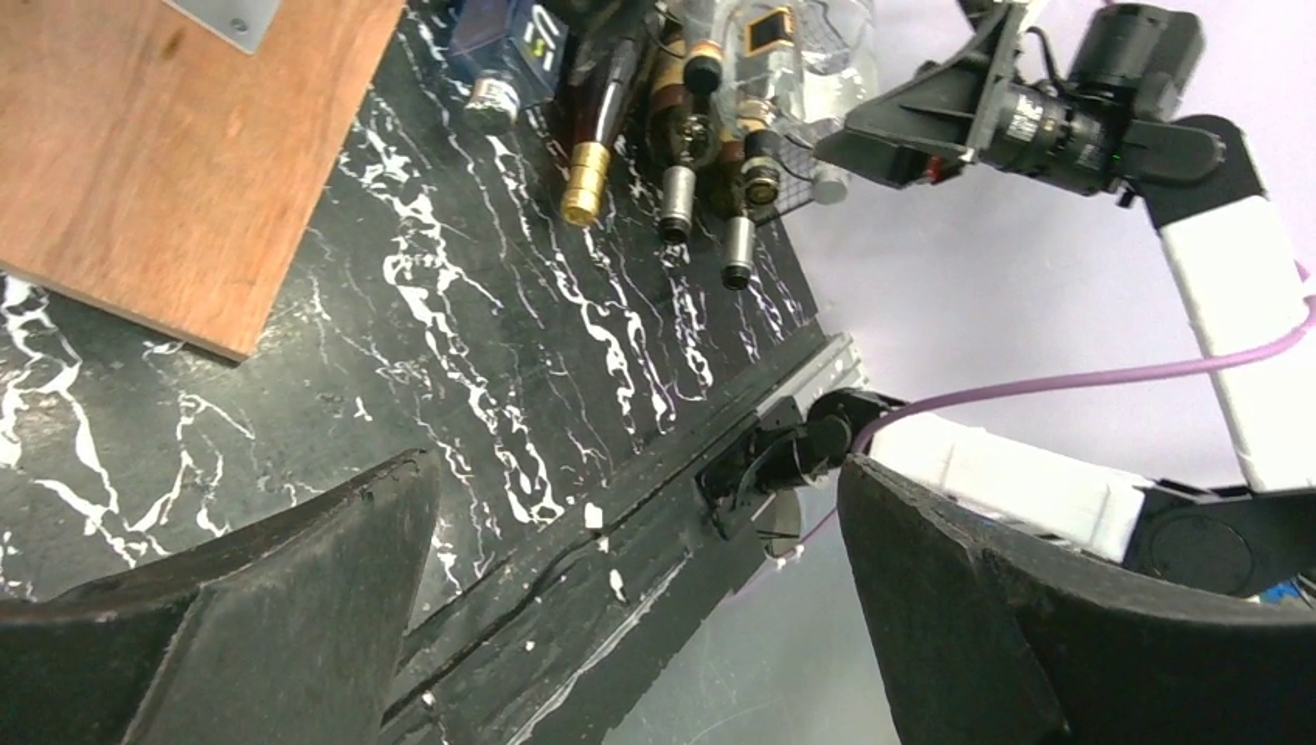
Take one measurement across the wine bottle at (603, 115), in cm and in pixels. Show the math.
True size ≈ 4.1 cm
Opposite edges: (576, 107), (623, 122)
Size in pixels = √((623 - 576)² + (122 - 107)²) = 49 px
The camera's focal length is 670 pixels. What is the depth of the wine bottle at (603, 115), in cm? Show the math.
Distance from the camera = focal length × true size / size in pixels = 670 × 4.1 / 49 = 56.1 cm
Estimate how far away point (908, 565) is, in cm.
10.9
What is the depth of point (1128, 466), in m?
0.76
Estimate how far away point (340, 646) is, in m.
0.10
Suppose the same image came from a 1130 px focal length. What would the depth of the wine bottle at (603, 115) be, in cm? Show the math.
Distance from the camera = focal length × true size / size in pixels = 1130 × 4.1 / 49 = 94.6 cm
